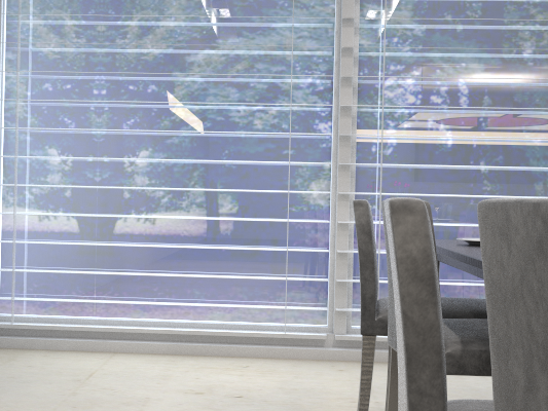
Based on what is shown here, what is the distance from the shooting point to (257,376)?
152 inches

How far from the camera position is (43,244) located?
4514 millimetres

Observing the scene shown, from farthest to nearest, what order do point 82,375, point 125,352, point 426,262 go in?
point 125,352
point 82,375
point 426,262

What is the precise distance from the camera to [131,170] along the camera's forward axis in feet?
14.8

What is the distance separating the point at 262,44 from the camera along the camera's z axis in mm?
4489

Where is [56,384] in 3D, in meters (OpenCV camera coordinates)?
(-0.86, 0.71, 3.55)

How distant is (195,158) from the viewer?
4497 mm

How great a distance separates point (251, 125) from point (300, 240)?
24.3 inches

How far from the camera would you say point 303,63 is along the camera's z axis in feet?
14.7

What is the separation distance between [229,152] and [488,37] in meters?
1.37

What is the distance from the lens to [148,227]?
450 cm

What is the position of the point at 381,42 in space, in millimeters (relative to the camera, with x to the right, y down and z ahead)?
(525, -796, 4478)

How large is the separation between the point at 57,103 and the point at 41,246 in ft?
2.37

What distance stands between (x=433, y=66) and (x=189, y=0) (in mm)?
1239

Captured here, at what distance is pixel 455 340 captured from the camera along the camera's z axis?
80.3 inches

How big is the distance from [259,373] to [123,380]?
61 centimetres

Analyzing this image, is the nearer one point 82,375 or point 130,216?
point 82,375

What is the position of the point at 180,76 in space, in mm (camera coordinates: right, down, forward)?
(-465, -641, 4497)

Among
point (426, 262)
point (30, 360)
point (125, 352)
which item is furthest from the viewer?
point (125, 352)

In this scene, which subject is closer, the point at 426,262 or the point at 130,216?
the point at 426,262

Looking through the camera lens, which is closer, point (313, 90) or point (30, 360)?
point (30, 360)

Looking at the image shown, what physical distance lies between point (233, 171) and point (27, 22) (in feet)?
4.21

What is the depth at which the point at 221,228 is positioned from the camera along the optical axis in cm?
450
